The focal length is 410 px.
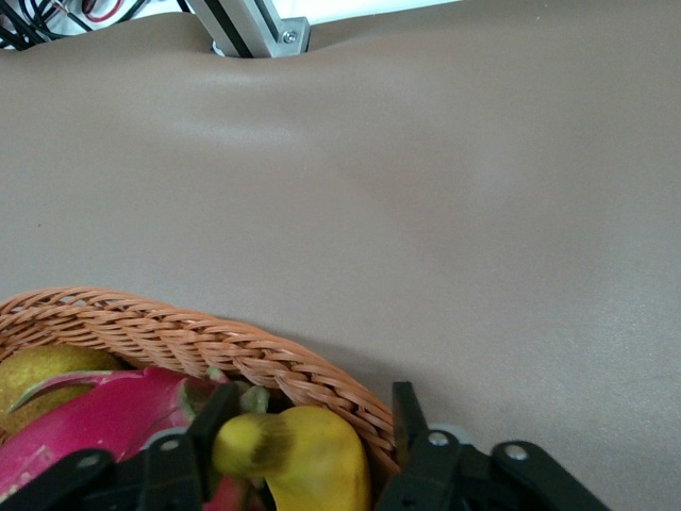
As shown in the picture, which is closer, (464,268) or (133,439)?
(133,439)

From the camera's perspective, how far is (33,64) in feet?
1.315

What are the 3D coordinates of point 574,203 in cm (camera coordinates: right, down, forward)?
(13.3, -3.1, 23.5)

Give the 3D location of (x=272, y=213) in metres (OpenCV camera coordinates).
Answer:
(-0.048, -0.030, 0.283)

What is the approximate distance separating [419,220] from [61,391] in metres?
0.213

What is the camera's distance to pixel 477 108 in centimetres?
26.7

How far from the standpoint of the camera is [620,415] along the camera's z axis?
20.0cm

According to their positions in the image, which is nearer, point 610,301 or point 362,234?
point 610,301

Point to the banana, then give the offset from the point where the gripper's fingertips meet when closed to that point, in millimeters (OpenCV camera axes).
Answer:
[309, 462], offset (-1, 9, -26)

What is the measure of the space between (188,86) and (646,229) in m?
0.333

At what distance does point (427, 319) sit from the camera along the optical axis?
9.34 inches

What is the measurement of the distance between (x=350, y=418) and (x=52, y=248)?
29.1cm

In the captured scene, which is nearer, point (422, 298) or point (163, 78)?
point (422, 298)

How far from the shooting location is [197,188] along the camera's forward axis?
30.6 centimetres

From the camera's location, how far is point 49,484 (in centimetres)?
9.9

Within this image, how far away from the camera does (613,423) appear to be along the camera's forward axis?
200 mm

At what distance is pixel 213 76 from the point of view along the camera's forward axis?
1.063 feet

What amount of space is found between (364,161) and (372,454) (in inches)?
7.15

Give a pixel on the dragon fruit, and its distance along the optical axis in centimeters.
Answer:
(97,415), 17.0 centimeters
